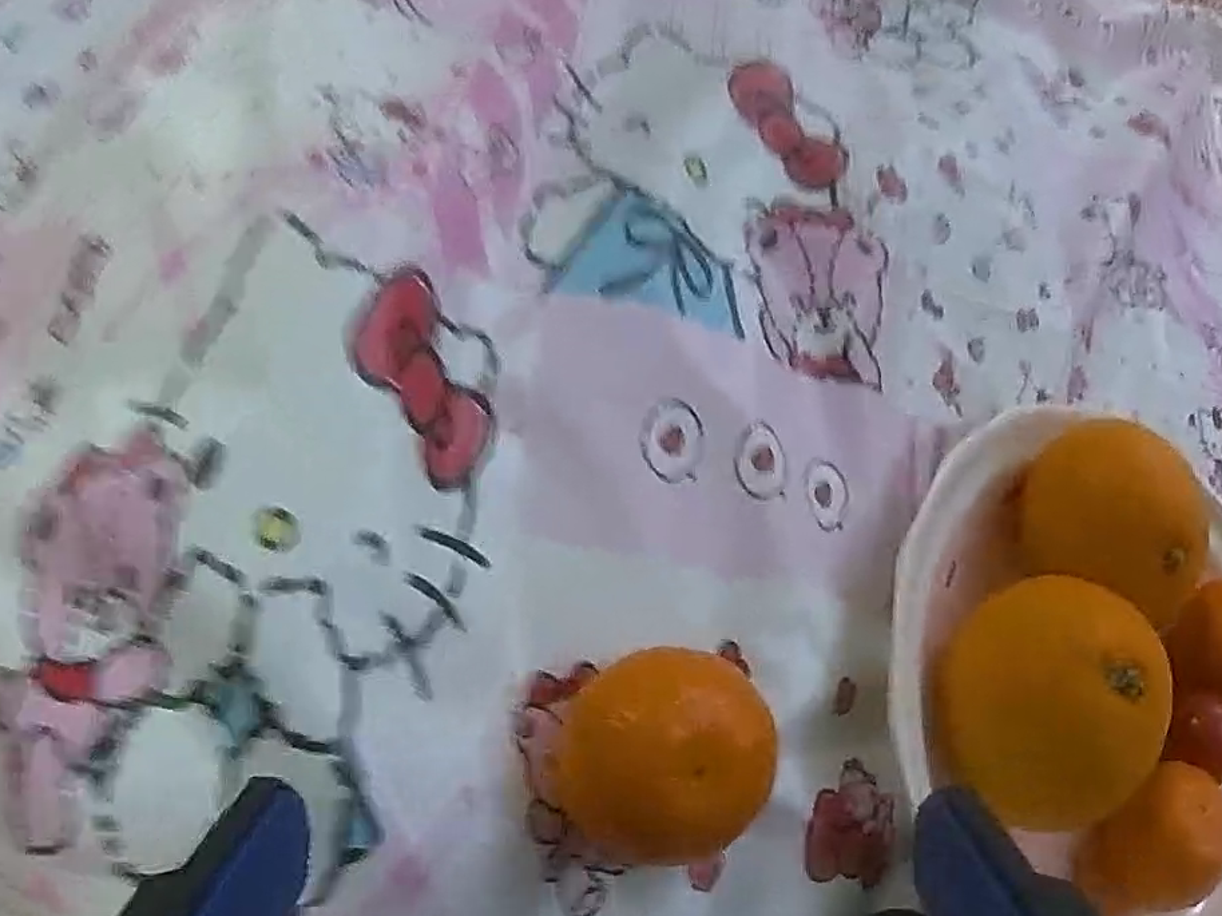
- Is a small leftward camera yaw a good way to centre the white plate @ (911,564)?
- no
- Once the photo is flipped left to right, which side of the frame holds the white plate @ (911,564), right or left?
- left
